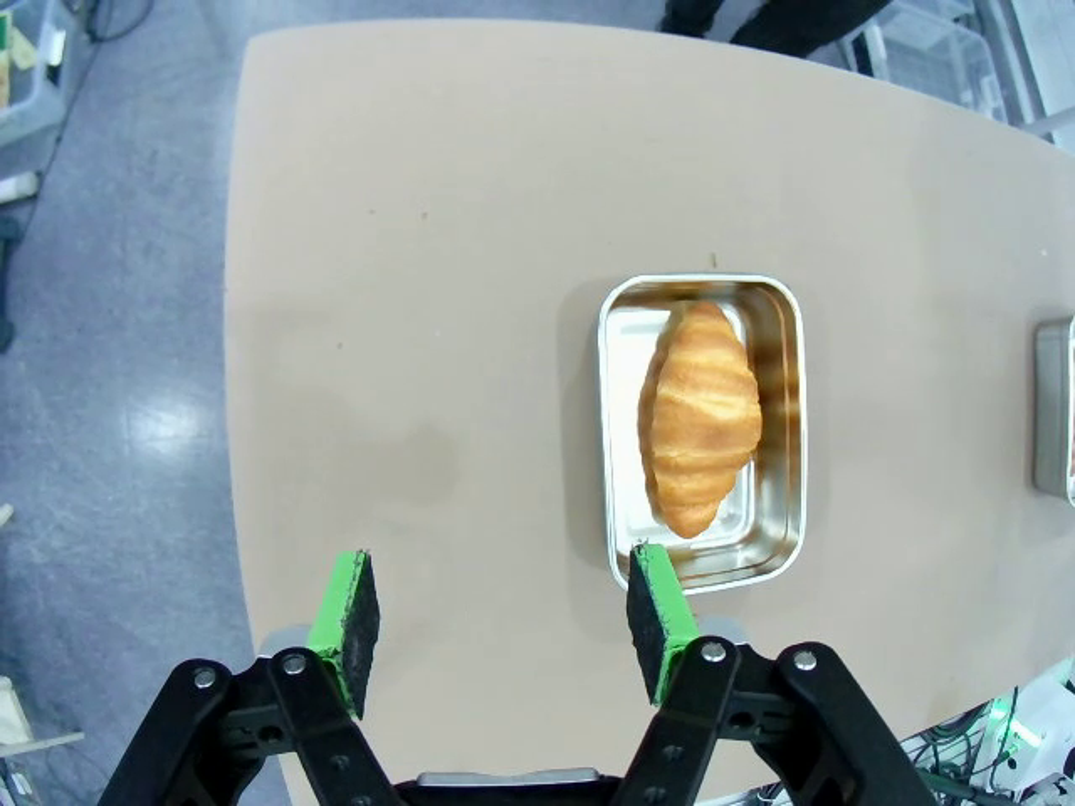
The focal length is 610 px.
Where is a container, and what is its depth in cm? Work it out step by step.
Pixel: (751, 541)
Edge pixels: (697, 273), (710, 589)
Size in the image = sqrt((710 - 697)^2 + (589 - 273)^2) = 316 px
Physical size: about 19.8 cm
Depth = focal length * physical size / size in the image = 610 * 19.8 / 316 = 38.2 cm
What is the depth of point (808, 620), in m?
0.419
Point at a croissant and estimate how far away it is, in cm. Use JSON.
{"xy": [699, 412], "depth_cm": 34.5}
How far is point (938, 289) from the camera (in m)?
0.413
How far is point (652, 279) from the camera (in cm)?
36.0
